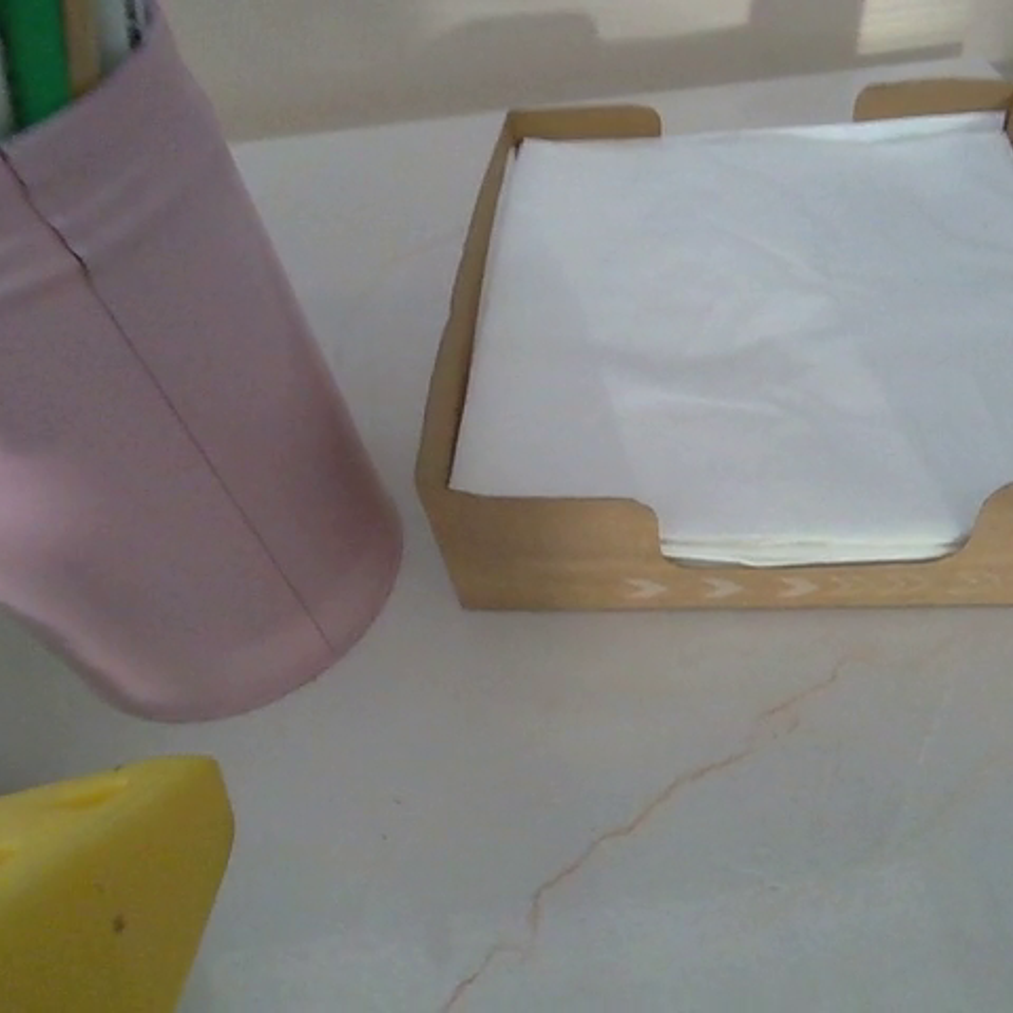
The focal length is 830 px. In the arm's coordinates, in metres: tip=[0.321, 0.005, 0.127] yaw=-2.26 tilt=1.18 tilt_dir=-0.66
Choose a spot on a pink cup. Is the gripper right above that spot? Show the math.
Pink cup: at (148, 444)
Going straight down, the gripper lands at: (670, 1001)
Gap right in the picture: about -0.100 m
Gap up in the picture: about 0.081 m
Picture right, in the arm's axes = (cos(yaw), sin(yaw)) = (cos(-2.26), sin(-2.26)) = (-0.636, -0.772)
Picture up, in the arm's axes = (-sin(yaw), cos(yaw)) = (0.772, -0.636)
Move = gap right * picture right + gap up * picture up = -0.100 * (-0.636, -0.772) + 0.081 * (0.772, -0.636) = (0.126, 0.026) m
Goal = tip + move = (0.321, 0.005) + (0.126, 0.026) = (0.447, 0.031) m
Length of the move = sqrt(0.126^2 + 0.026^2) = 0.129 m
Lined up (within 0.02 m)? 0.129 >= 0.02, so no
